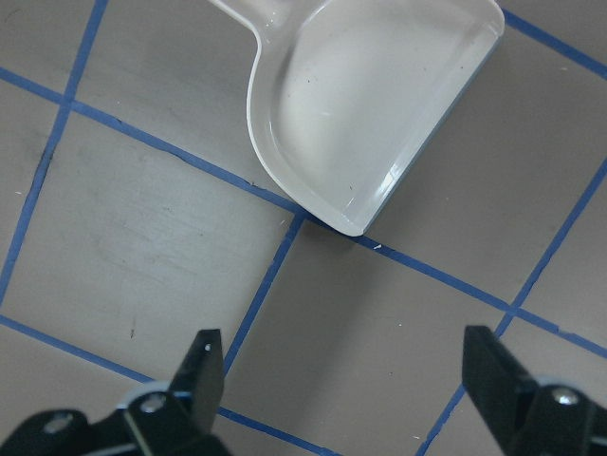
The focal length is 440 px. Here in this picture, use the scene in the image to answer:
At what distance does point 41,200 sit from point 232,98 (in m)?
0.211

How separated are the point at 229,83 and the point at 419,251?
0.788 ft

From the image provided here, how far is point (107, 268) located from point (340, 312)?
237 mm

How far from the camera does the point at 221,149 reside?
41.5 cm

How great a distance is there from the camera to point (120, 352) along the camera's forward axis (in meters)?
0.464

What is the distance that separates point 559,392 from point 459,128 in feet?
1.135

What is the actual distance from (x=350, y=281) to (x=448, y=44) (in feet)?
0.778

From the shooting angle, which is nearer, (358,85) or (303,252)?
(358,85)

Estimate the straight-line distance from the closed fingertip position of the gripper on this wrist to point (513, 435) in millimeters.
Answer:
84

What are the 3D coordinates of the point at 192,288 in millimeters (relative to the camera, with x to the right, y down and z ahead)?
(-120, 62, 447)

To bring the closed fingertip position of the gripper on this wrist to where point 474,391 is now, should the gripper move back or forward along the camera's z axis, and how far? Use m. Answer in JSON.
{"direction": "back", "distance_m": 0.023}

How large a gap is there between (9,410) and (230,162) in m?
0.369

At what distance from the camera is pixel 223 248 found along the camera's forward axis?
1.436 ft

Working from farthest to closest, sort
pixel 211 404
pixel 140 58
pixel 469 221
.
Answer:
pixel 469 221 > pixel 140 58 > pixel 211 404

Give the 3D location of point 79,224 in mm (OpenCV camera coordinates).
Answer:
(-226, -2, 431)

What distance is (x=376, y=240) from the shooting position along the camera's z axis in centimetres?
43.6

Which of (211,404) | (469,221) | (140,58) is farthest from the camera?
(469,221)

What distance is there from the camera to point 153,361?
466mm

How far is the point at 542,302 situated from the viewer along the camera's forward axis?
451 millimetres

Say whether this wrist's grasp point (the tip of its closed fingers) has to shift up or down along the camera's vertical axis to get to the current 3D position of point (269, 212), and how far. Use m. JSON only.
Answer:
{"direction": "up", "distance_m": 0.053}

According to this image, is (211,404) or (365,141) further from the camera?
(365,141)

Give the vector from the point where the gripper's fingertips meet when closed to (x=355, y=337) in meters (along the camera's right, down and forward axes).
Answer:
(0.034, 0.076, 0.301)

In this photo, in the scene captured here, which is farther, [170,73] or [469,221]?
[469,221]

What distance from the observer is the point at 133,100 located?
404 mm

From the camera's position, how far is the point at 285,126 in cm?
40.7

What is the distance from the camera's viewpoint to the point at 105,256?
0.439m

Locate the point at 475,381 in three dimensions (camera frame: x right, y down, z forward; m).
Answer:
(0.050, 0.047, 0.135)
